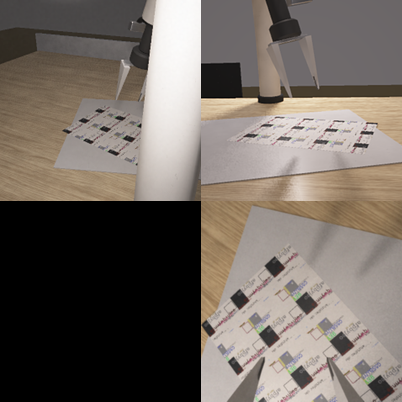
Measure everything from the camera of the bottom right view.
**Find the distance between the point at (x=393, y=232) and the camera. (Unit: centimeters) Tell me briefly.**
The estimated depth of the point at (x=393, y=232) from the camera is 26 cm.

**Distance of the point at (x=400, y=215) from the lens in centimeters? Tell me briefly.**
Looking through the camera, the point at (x=400, y=215) is about 26 cm away.

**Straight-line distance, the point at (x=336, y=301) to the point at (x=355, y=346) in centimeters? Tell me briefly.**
Taking depth into account, the point at (x=336, y=301) and the point at (x=355, y=346) are 7 cm apart.

